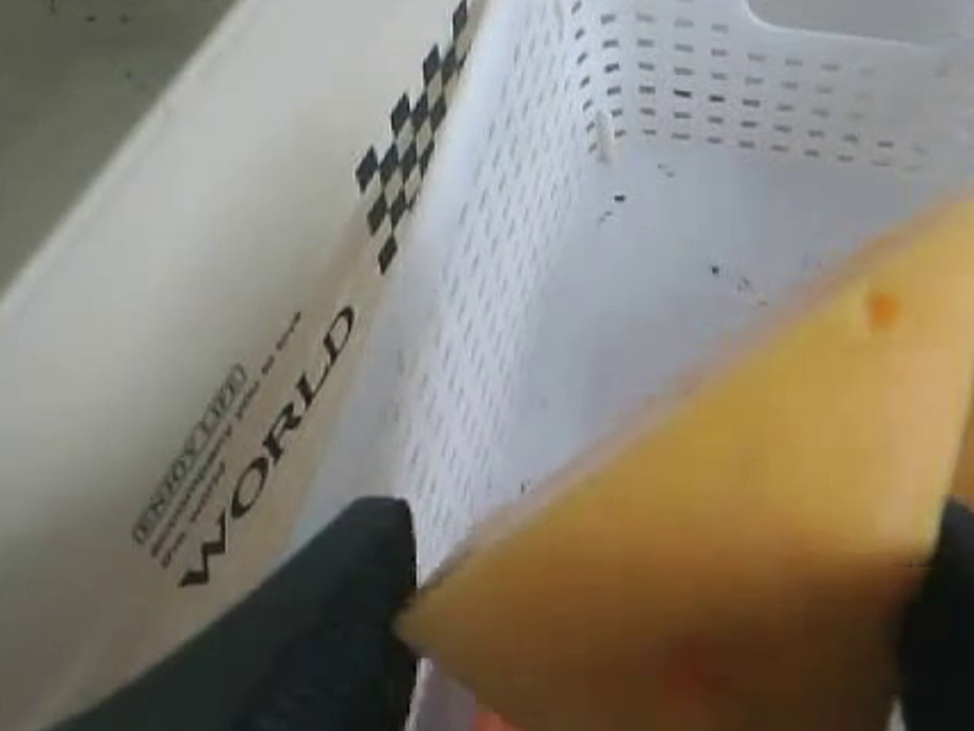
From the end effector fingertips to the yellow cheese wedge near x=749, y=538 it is 2 centimetres.
